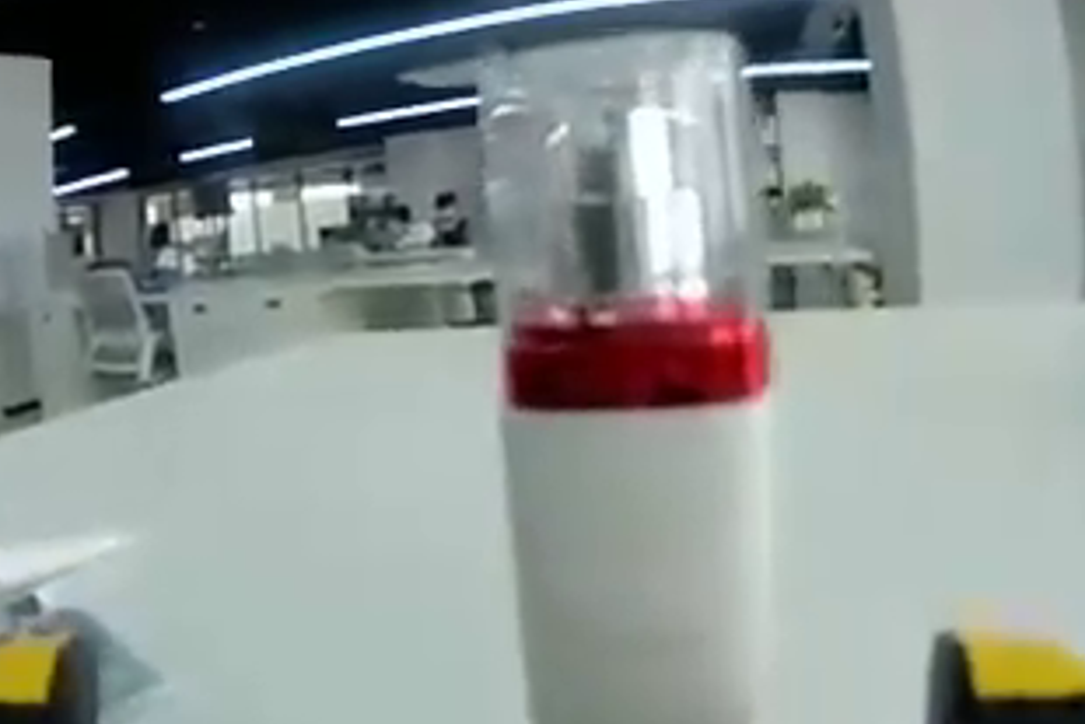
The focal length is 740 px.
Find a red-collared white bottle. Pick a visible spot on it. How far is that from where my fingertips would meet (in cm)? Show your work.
Where the fingertips would meet: at (562, 634), depth ≈ 12.8 cm
Red-collared white bottle: at (624, 236), depth ≈ 9.6 cm
Ahead = object depth − fingertip depth = 9.6 − 12.8 = -3.2 cm
Right of the fingertips ≈ 0.5 cm
Down from the fingertips ≈ -6.8 cm
Distance = √(ahead² + right² + down²) = √((-3.2)² + 0.5² + (-6.8)²) = 7.5 cm
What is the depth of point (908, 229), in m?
2.623
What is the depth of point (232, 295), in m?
2.878
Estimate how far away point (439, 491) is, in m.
0.433
